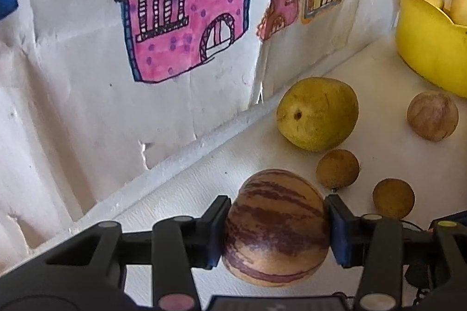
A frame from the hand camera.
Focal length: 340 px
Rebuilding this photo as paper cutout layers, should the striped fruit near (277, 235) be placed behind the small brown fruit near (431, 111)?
No.

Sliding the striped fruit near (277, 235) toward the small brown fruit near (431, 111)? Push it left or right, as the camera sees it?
Right.

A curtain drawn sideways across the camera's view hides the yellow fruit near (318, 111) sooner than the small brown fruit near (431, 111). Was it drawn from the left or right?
Left.

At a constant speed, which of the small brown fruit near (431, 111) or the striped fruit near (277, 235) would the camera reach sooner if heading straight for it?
The striped fruit.

